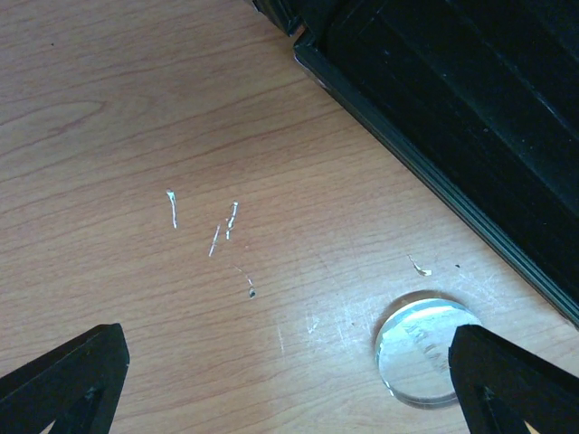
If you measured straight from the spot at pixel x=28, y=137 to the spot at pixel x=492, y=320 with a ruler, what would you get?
around 254 millimetres
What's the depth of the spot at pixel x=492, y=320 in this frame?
around 186 millimetres
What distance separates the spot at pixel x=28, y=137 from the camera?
around 171 millimetres
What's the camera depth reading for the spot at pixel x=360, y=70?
around 156 millimetres
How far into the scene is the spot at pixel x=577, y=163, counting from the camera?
around 162 millimetres
